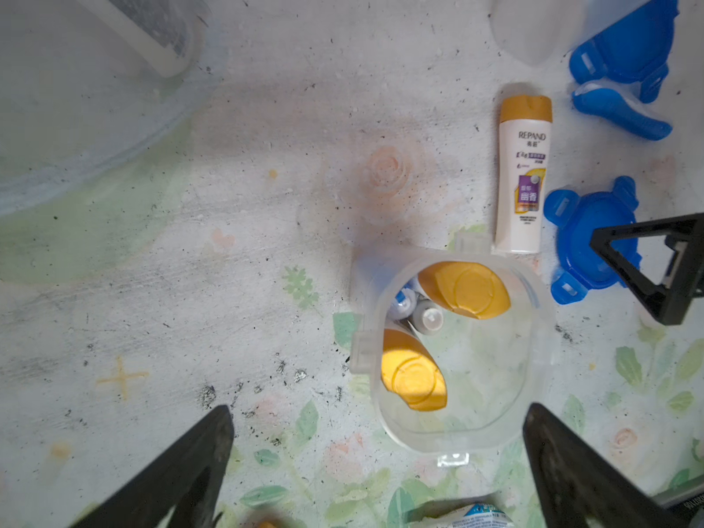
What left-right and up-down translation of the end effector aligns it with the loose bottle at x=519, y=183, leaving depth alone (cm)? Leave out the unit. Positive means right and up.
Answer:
(11.1, 2.9)
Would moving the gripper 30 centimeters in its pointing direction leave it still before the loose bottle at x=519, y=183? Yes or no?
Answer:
no
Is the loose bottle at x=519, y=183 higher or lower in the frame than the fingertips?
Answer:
higher
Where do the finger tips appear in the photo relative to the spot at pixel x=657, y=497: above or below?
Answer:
above
